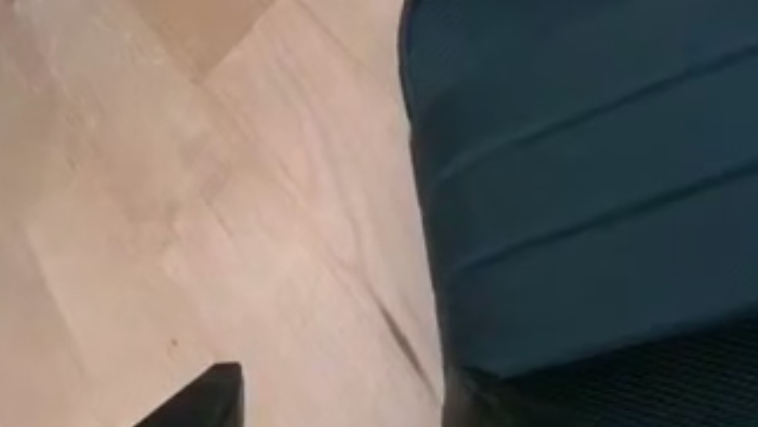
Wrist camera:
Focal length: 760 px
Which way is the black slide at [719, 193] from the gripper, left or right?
right

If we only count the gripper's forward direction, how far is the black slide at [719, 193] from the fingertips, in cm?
2 cm

